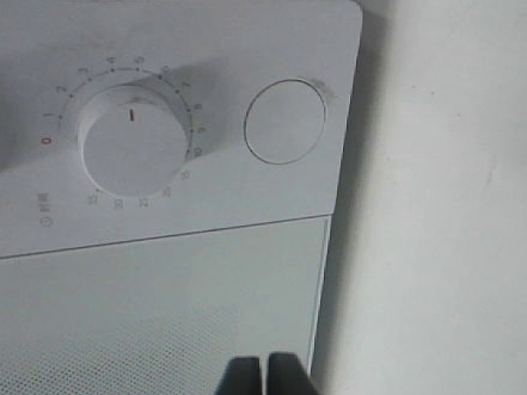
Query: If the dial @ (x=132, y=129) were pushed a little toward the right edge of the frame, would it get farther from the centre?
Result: no
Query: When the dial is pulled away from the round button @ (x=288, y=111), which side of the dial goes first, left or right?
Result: left
